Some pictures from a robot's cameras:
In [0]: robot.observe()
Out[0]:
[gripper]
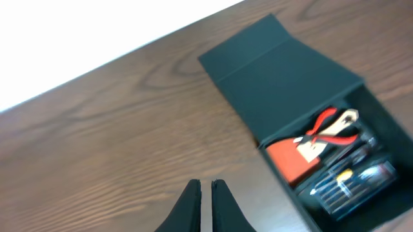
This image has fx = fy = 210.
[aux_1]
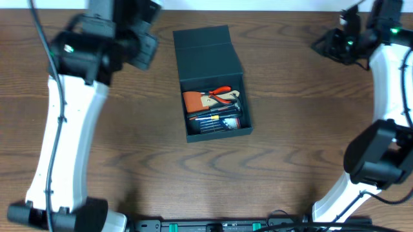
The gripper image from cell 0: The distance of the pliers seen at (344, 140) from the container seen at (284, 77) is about 15.3 centimeters.
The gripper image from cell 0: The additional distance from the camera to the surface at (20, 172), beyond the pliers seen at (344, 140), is 10.3 centimeters.
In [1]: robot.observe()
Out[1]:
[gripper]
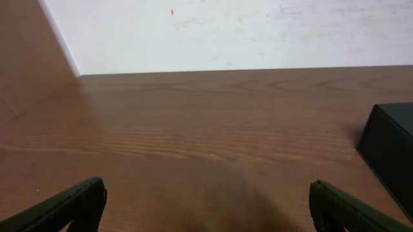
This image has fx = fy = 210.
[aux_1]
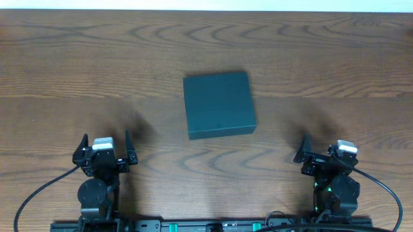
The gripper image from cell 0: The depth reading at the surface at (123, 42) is 47.3 centimeters.
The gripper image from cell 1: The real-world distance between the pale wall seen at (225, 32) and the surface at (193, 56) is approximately 11.3 centimeters.
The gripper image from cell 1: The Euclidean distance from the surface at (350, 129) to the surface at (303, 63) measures 27.1 centimeters.
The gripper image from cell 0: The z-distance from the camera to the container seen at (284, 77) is 39.9 centimeters.
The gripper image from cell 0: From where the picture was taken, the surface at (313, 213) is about 36.3 centimeters away.
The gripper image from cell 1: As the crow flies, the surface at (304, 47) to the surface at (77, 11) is 62.2 centimeters.
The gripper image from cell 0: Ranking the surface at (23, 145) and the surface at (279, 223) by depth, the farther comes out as the surface at (23, 145).
